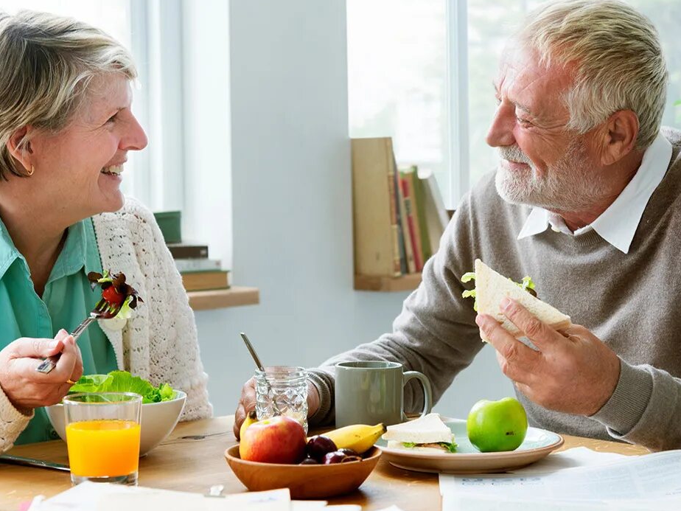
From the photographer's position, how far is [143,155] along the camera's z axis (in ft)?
9.96

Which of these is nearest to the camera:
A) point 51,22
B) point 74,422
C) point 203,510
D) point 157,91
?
point 203,510

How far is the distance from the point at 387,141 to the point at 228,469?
1912 mm

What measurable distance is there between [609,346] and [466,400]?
1.85 metres

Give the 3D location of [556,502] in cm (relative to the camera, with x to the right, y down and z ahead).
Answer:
(25, 29, 121)

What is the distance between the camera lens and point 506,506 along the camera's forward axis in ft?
3.92

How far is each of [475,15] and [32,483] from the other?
2838mm

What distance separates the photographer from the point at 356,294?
3323 mm

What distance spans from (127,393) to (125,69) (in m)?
0.73

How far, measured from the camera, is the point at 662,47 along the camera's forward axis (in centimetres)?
189

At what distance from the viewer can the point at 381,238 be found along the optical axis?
3.26 meters

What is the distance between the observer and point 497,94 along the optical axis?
1.91 metres

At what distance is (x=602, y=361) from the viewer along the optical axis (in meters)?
1.40

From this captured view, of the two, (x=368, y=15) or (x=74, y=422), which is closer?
(x=74, y=422)

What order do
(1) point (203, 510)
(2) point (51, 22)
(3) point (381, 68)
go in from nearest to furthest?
(1) point (203, 510) < (2) point (51, 22) < (3) point (381, 68)

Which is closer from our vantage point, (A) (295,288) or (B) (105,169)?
(B) (105,169)

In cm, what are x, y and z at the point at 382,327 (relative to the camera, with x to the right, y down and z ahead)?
(14, 24, 339)

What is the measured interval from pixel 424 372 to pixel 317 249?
122cm

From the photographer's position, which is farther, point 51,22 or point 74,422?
point 51,22

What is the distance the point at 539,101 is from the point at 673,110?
2.85 metres

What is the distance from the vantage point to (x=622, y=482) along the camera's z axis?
1.30 meters

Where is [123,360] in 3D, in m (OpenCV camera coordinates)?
(-0.39, 0.19, 1.84)

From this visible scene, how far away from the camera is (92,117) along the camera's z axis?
1.81m
